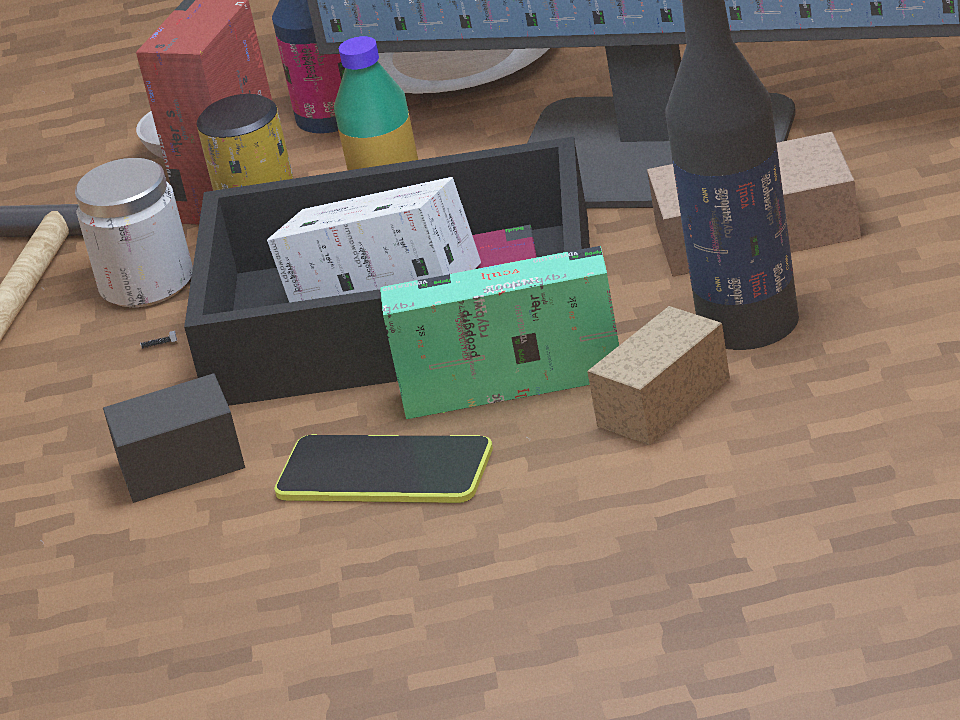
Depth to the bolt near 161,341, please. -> 2.29 m.
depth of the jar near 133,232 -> 2.31 m.
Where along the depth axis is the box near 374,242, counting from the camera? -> 2.21 m.
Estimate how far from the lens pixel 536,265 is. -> 2.12 m.
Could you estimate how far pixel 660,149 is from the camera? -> 2.40 m.
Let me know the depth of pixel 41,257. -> 2.41 m.
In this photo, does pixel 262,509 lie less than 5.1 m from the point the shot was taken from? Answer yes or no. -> Yes.
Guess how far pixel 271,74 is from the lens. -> 2.66 m.
